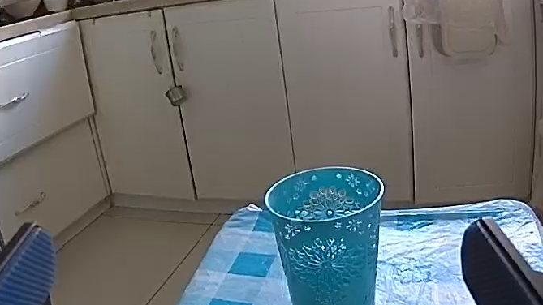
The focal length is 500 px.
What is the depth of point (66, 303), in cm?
127.2
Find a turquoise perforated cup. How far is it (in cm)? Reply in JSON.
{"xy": [346, 224], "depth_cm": 48.0}
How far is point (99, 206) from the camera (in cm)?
179.1
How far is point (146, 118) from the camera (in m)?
1.676
